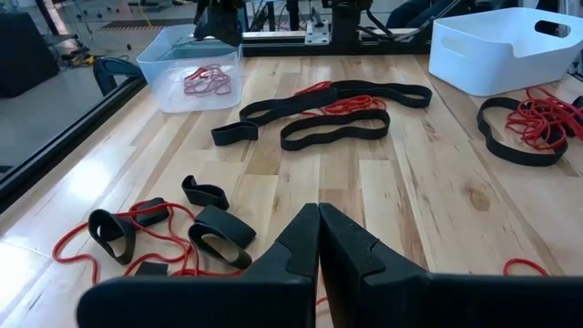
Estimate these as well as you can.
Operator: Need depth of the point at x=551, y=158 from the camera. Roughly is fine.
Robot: ~0.31 m
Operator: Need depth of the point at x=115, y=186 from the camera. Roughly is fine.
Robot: ~0.32 m
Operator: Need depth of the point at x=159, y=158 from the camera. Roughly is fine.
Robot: ~0.35 m
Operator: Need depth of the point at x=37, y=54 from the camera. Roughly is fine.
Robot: ~2.75 m
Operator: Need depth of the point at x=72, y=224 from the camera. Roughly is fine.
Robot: ~0.28 m
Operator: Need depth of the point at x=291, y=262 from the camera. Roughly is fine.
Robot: ~0.06 m
